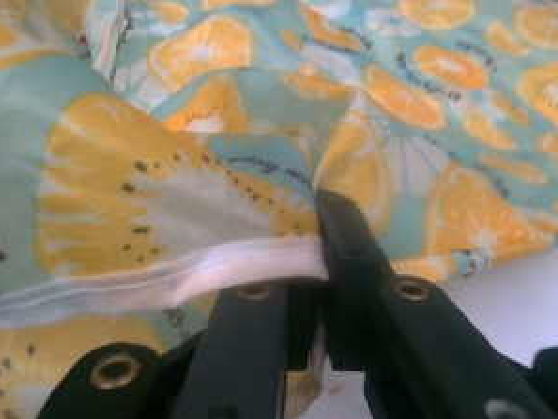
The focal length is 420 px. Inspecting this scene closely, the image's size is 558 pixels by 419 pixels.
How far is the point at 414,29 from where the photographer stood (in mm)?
278

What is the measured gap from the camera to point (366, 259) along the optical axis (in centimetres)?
7.8

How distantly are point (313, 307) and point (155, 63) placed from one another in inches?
7.54

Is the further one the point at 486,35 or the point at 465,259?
the point at 486,35

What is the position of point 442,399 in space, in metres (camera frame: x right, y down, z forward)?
(0.020, 0.023, 0.050)

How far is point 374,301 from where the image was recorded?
0.240 ft

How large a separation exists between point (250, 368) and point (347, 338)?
0.03m

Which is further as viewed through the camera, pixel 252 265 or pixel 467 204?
pixel 467 204

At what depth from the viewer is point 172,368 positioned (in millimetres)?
63

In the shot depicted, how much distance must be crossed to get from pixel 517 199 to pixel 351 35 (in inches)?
5.64

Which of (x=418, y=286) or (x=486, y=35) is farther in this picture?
(x=486, y=35)

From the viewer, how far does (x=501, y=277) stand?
17.5 centimetres

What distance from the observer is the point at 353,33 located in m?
0.27

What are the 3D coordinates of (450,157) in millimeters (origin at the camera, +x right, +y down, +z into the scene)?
(83, -25, 202)

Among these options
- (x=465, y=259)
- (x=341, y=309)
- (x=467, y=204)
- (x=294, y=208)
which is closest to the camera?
(x=341, y=309)

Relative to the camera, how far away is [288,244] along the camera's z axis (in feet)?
0.28

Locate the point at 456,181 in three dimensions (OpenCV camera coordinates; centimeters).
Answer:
(8.1, -1.3, 19.0)

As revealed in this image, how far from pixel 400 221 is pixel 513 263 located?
5.6cm

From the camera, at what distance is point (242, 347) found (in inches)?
2.35

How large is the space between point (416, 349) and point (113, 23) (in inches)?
10.00

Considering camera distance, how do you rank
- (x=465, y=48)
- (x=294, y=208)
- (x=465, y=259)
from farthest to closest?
(x=465, y=48) > (x=465, y=259) > (x=294, y=208)

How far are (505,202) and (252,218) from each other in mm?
147

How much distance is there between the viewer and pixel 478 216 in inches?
7.17
